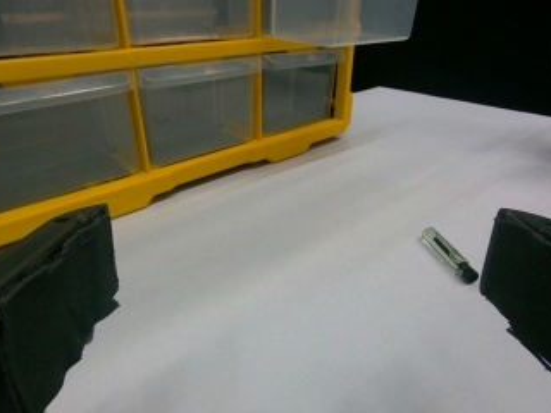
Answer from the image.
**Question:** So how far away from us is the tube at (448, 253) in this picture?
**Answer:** 10 in from the camera.

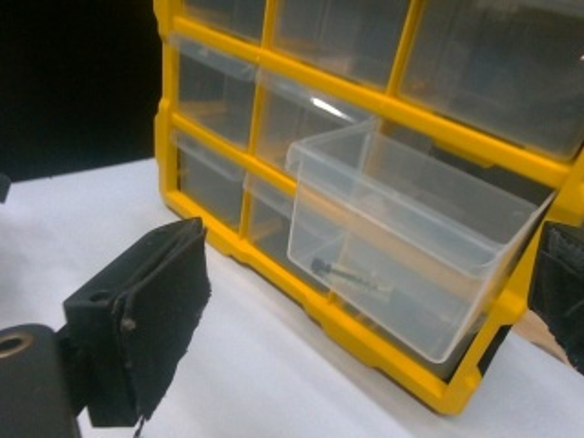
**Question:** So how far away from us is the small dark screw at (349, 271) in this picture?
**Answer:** 9 in from the camera.

